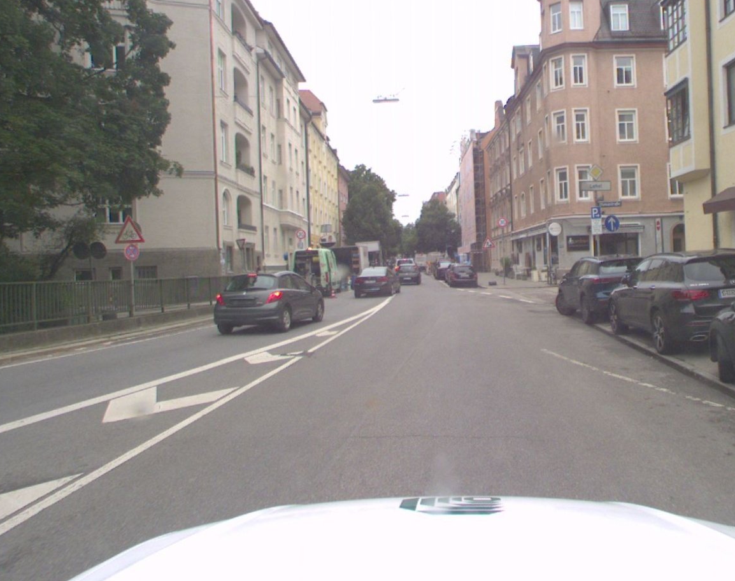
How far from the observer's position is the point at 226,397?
24.9 ft

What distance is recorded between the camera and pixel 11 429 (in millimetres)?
6583

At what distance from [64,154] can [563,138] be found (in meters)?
31.2

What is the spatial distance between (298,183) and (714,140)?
134 ft

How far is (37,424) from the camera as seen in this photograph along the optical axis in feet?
22.2

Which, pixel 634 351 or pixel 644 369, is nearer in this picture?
pixel 644 369

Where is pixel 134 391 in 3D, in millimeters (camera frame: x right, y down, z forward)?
(-2888, 1246, 8342)

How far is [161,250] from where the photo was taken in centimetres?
3288

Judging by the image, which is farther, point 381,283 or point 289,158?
point 289,158

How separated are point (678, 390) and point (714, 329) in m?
1.25

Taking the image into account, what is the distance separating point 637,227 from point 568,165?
548cm

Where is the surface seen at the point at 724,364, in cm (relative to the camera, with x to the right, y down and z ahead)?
(432, 88, 701)

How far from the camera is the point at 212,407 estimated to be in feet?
23.3

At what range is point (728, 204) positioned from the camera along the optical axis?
51.5 feet

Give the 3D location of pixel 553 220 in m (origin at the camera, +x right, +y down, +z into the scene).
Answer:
(11.47, -4.23, 36.37)

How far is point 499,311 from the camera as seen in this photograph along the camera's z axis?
19365 mm

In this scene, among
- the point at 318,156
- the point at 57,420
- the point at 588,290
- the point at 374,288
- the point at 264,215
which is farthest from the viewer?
the point at 318,156

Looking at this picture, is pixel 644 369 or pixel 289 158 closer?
pixel 644 369

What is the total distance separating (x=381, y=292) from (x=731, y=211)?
16.2m

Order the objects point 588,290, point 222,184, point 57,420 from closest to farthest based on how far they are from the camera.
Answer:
point 57,420 → point 588,290 → point 222,184

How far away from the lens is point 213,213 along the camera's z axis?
110ft

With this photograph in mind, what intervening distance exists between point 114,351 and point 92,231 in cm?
1200

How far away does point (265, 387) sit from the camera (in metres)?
8.17
